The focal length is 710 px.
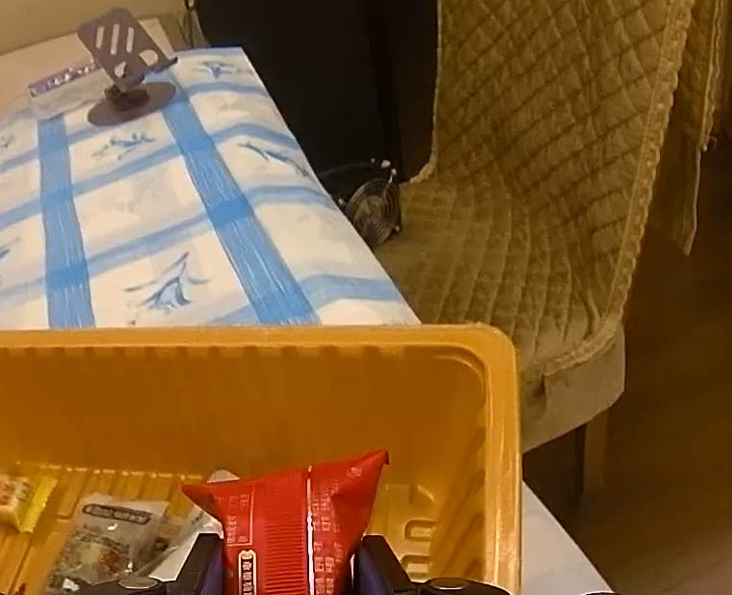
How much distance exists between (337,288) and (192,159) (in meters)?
0.211

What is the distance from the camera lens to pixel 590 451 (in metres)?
1.011

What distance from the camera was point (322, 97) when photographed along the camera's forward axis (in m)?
1.178

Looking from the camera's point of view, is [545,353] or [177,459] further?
[545,353]

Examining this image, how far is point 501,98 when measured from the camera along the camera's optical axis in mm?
892

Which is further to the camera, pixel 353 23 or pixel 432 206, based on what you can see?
pixel 353 23

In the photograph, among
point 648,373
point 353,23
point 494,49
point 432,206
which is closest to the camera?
point 494,49

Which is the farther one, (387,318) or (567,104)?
(567,104)

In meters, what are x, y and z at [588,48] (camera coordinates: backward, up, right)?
(-0.716, 0.267, 0.239)

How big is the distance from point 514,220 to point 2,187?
63.4 centimetres

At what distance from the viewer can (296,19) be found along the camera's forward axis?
3.573 ft

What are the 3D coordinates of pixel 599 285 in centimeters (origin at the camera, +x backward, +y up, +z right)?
(-82.3, 1.8, 27.5)

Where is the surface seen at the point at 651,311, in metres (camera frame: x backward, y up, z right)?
(-1.432, -0.019, 0.598)

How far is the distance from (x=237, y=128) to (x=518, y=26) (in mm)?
414

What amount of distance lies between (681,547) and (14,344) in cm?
105.8

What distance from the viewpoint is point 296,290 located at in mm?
403

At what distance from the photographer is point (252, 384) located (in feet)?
0.937

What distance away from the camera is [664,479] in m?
1.131

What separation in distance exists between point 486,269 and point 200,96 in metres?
0.436

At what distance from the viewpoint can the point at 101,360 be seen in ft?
0.956

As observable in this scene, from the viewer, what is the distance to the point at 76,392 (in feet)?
0.990

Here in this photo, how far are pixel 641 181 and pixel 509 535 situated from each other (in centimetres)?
60.1

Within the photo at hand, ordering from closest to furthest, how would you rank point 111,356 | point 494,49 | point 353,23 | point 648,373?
point 111,356 < point 494,49 < point 353,23 < point 648,373
